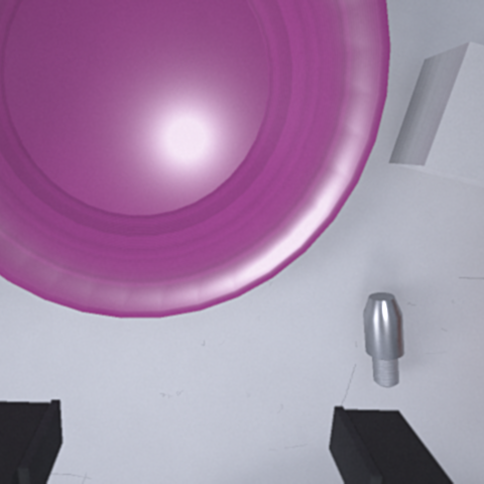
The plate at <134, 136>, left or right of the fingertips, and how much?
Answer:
left: 0.8 inches
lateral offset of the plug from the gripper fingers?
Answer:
right: 2.8 inches
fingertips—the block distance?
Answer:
approximately 4.7 inches
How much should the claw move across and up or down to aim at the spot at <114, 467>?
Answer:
left: 1.4 inches and down: 2.8 inches
